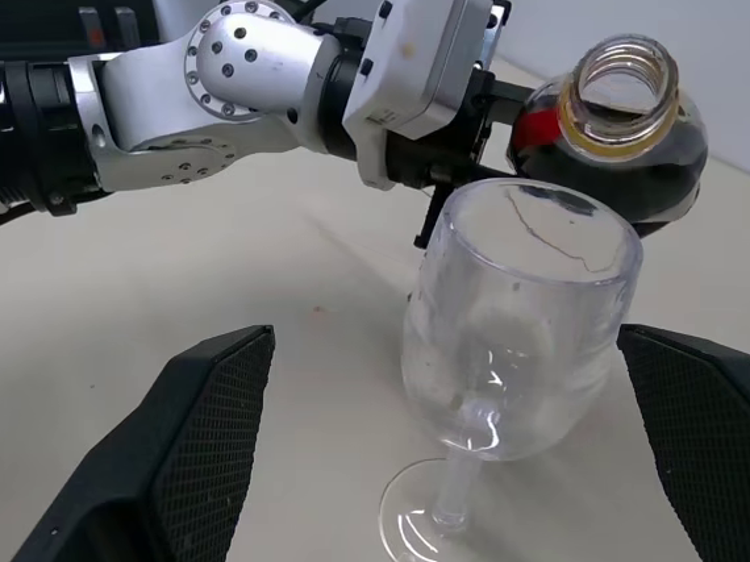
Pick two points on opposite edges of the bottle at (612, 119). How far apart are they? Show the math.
Real size ≈ 6.8 cm
Endpoints: (542, 85), (704, 165)
Size in the image = √((704 − 542)² + (165 − 85)²) = 181 px
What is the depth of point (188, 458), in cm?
6.5
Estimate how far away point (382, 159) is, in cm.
24.5
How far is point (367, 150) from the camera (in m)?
0.24
